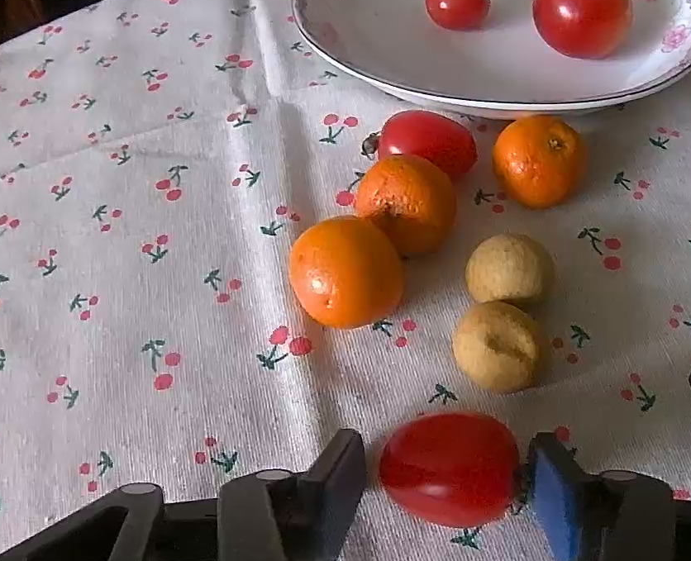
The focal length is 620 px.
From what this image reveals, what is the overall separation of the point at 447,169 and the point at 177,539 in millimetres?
155

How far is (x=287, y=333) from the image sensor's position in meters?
0.193

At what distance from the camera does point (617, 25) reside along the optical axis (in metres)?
0.223

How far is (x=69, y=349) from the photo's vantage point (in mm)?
202

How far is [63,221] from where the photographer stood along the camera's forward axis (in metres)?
0.238

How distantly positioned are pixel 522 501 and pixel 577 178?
0.110 meters

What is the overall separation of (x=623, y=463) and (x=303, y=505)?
0.327 feet

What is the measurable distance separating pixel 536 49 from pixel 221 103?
142 millimetres

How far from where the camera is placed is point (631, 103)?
23.2 centimetres

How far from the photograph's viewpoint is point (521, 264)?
0.172m

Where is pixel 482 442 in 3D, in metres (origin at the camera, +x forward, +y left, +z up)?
(0.137, -0.031, -0.038)

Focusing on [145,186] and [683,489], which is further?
[145,186]

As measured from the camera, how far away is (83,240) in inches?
9.06

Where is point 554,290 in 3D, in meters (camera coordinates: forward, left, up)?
(0.191, -0.067, -0.003)

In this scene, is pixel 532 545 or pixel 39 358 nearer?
pixel 532 545

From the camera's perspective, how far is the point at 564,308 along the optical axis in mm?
186

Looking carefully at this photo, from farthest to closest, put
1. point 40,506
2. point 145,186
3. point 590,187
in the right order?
point 145,186, point 590,187, point 40,506

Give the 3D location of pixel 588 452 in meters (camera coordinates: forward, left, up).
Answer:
(0.159, -0.067, -0.049)

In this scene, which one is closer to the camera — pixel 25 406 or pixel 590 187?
pixel 25 406

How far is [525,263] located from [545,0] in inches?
5.07

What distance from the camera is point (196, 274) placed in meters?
0.213

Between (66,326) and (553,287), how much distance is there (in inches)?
6.69

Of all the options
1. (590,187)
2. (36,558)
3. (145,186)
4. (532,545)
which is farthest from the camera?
(145,186)
